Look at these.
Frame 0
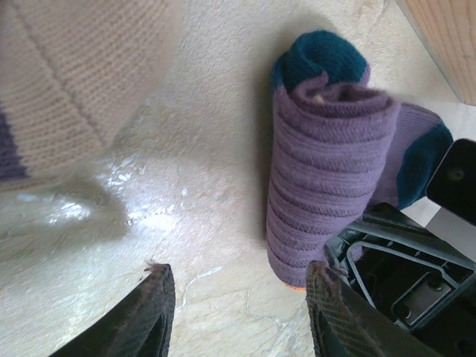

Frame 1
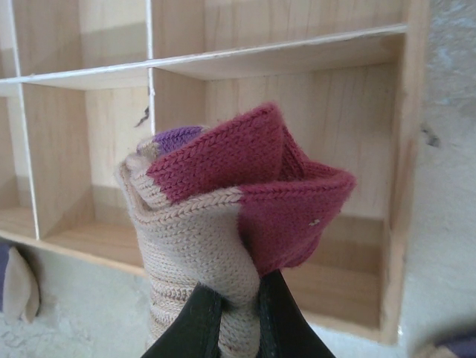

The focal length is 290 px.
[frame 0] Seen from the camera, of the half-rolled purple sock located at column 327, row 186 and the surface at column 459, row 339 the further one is the surface at column 459, row 339.
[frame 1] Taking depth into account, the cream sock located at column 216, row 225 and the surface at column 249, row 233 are 1.2 cm apart.
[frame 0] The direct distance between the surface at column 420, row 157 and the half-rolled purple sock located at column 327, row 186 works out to 11.5 cm.
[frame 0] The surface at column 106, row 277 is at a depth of 10.7 cm.
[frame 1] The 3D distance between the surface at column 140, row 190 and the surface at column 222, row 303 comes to 3.7 cm.
